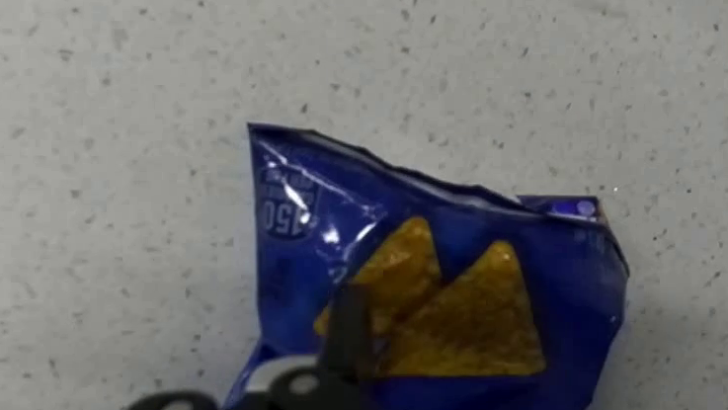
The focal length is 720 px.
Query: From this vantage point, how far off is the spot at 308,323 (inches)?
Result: 7.1 inches.
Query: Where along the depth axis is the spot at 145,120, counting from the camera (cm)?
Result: 20.4 centimetres.
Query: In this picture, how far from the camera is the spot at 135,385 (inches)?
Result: 8.6 inches.
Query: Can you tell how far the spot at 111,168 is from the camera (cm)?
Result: 20.6 centimetres.
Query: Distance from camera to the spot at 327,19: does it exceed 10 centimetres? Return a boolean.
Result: True
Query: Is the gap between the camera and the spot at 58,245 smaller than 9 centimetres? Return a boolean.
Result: False
